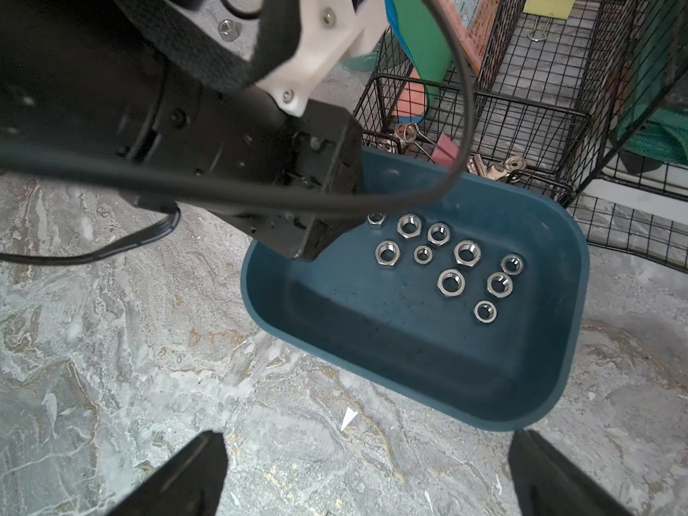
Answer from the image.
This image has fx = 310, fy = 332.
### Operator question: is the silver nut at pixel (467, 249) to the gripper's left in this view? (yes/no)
No.

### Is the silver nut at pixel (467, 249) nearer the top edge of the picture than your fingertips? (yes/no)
Yes.

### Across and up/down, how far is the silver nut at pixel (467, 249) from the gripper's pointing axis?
It's 8.9 cm right and 3.0 cm down.

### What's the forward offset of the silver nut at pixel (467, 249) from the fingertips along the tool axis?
I'd say 21.1 cm.

